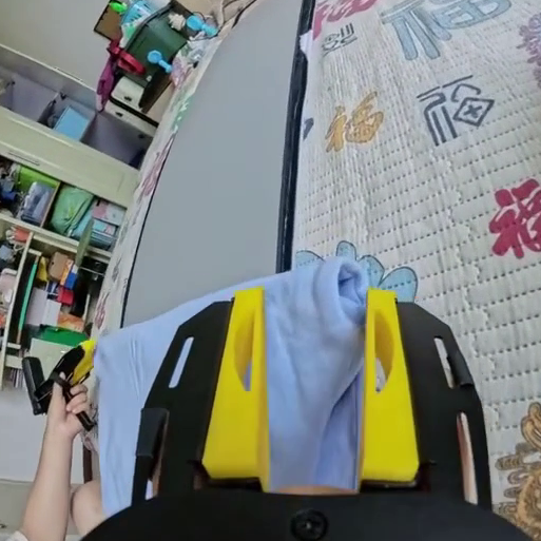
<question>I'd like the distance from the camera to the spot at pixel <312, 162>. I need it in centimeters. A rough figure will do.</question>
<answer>Roughly 30 cm.</answer>
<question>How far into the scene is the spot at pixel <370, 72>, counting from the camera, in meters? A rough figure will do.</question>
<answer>About 0.29 m.</answer>
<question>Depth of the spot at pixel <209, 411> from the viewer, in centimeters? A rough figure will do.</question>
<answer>Somewhere near 7 cm.</answer>
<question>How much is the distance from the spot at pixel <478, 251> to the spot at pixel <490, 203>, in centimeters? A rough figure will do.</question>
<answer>Looks like 4 cm.</answer>
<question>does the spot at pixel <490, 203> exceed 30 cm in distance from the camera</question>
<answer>no</answer>
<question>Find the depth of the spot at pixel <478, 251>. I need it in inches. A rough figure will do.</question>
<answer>It's 6 in away.</answer>
